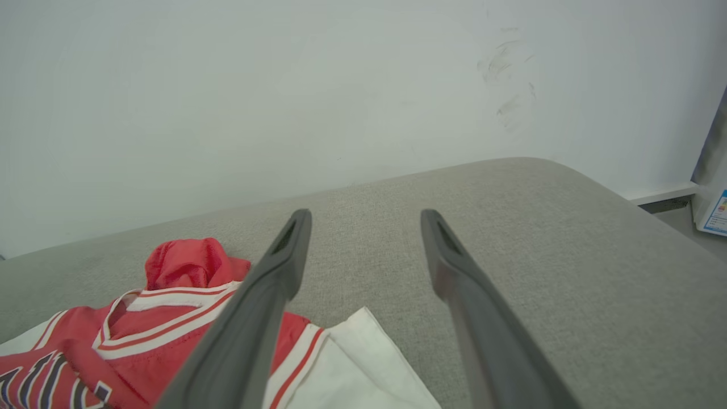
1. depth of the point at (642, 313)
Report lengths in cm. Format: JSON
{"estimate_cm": 18.1}
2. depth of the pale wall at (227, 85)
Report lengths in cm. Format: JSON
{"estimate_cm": 52.7}
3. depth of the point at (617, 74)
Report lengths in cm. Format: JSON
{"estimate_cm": 54.2}
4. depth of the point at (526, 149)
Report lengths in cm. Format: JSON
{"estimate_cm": 61.2}
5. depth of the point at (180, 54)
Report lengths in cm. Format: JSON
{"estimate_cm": 49.9}
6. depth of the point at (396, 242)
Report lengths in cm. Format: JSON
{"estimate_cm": 28.5}
